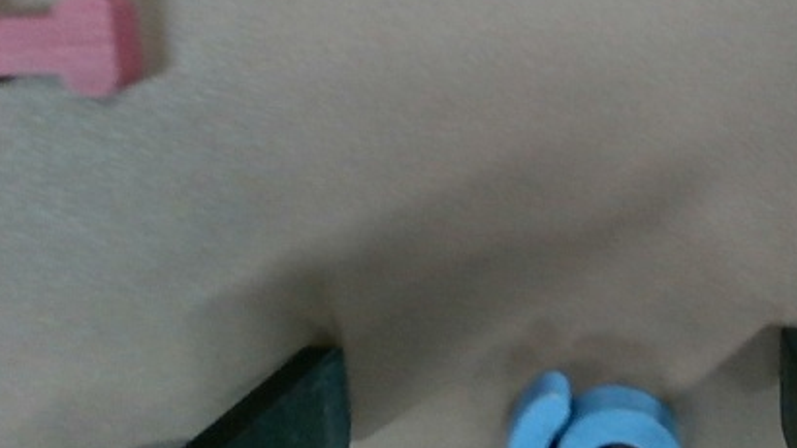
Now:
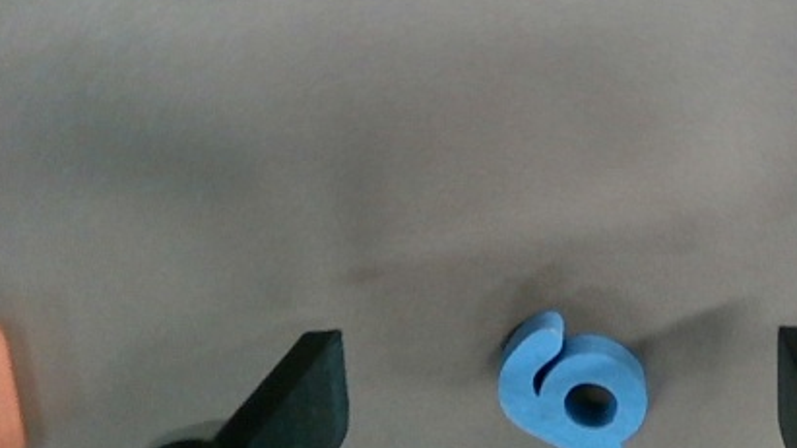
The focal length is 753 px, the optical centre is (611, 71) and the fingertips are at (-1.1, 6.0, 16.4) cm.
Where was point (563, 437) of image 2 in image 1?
out of view
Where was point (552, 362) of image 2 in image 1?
[563, 429]
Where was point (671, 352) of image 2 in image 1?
[696, 386]
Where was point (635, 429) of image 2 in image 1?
out of view
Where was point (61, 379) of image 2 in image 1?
out of view
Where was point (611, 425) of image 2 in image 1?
out of view
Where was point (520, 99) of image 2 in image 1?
[458, 148]
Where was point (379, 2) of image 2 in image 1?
[270, 77]
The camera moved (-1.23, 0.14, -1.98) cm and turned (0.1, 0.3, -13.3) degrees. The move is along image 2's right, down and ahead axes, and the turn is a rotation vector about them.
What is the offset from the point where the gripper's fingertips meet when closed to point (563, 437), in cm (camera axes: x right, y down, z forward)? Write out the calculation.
Same point in image 1: out of view, so can't triangulate
Depth by eye: about 15.9 cm
Right of the camera = (x - centre x) * depth / focal length = (563 - 611) * 15.9 / 753 = -1.0 cm
Down from the camera = (y - centre y) * depth / focal length = (437 - 71) * 15.9 / 753 = 7.7 cm
From the fingertips = (right, down, depth) - fingertips = (-1.0, 7.7, 15.9) - (-1.1, 6.0, 16.4) = (0.1, 1.7, -0.5) cm
Between the fingers? maybe
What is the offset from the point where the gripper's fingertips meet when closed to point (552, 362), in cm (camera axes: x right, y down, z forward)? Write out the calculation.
Same point in image 1: (563, 429)
Lens distortion: small
With the camera's turn undone = (563, 429) rotated by (-0.1, -0.3, 13.3) degrees = (478, 410)
Disparity in x = 478 - 552 = -74 px
Pixels from centre = 478 - 611 = -133 px
Depth = (focal length * move right - pixels from centre * move ahead) / disparity = (753 * (-1.23) - (-133) * (-1.98)) / (-74) = (-926.19 - 263.34) / (-74) = -1189.53 / (-74) = 16.1 cm
Right of the camera = (x - centre x) * depth / focal length = (552 - 611) * 16.1 / 753 = -1.3 cm
Down from the camera = (y - centre y) * depth / focal length = (362 - 71) * 16.1 / 753 = 6.2 cm
From the fingertips = (right, down, depth) - fingertips = (-1.3, 6.2, 16.1) - (-1.1, 6.0, 16.4) = (-0.2, 0.2, -0.3) cm
Between the fingers? yes
